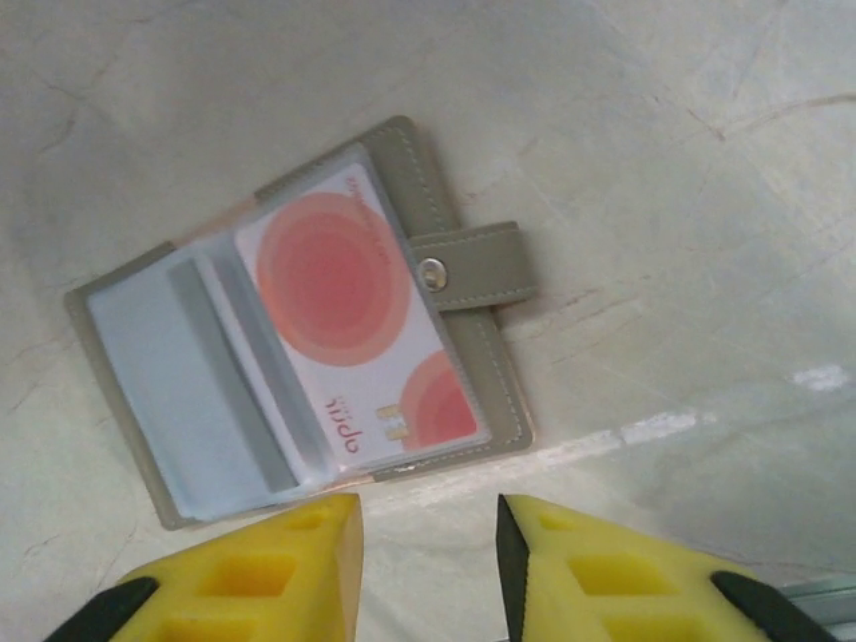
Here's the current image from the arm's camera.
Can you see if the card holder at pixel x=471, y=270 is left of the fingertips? no
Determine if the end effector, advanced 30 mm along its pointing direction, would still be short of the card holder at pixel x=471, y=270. yes
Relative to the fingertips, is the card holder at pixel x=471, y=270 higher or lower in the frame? higher
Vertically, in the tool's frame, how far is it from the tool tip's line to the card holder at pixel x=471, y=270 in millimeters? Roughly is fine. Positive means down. -22
